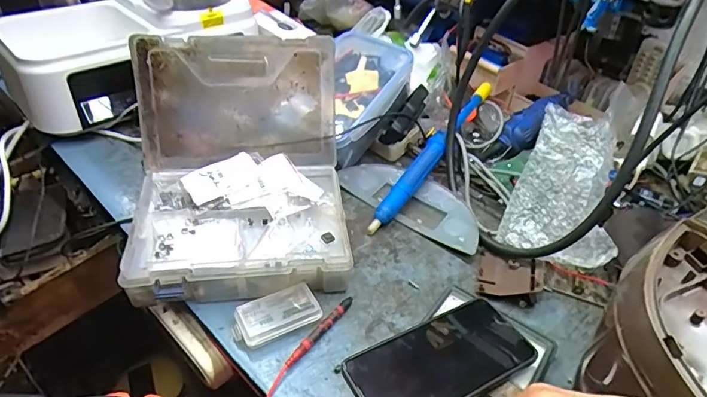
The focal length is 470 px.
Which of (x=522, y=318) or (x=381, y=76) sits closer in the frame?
(x=522, y=318)

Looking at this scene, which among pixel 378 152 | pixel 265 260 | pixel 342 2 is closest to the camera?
pixel 265 260

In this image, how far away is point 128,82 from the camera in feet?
2.080

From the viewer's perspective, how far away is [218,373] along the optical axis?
0.490m

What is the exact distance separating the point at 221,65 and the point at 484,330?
402 millimetres

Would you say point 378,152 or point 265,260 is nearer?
point 265,260

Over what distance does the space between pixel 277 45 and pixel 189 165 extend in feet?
0.590

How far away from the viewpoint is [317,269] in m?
0.495

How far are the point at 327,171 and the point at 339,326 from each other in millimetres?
206

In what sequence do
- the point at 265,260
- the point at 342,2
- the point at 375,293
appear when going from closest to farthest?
1. the point at 265,260
2. the point at 375,293
3. the point at 342,2

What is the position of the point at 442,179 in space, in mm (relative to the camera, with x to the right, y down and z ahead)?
(133, -28, 702)

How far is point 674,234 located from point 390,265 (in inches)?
12.56

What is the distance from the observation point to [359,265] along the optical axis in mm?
562

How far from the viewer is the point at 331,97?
2.003 ft

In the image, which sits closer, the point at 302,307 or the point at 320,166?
the point at 302,307

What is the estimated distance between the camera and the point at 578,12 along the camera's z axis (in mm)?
605

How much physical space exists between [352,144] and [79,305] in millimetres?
459

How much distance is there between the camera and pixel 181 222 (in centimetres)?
50.9

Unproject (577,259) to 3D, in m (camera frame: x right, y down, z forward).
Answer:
(0.255, 0.070, 0.536)

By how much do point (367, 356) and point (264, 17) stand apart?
2.068ft

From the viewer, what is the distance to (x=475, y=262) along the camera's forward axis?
57.8cm

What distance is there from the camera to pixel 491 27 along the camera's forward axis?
596 millimetres

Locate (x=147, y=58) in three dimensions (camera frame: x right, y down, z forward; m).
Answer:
(-0.213, -0.145, 0.489)
